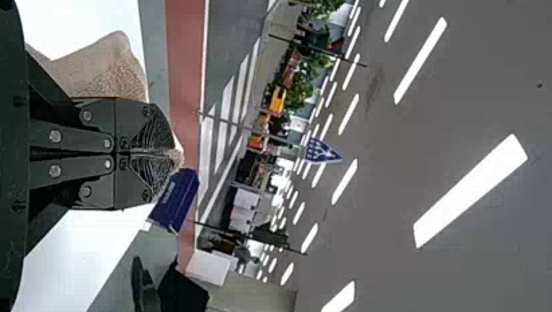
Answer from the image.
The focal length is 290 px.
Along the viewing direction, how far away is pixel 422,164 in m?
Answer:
Close to 3.16 m.
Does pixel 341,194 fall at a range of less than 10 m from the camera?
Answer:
yes
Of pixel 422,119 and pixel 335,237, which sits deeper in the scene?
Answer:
pixel 335,237
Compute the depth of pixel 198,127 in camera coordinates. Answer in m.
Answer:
Somewhere near 4.22 m.
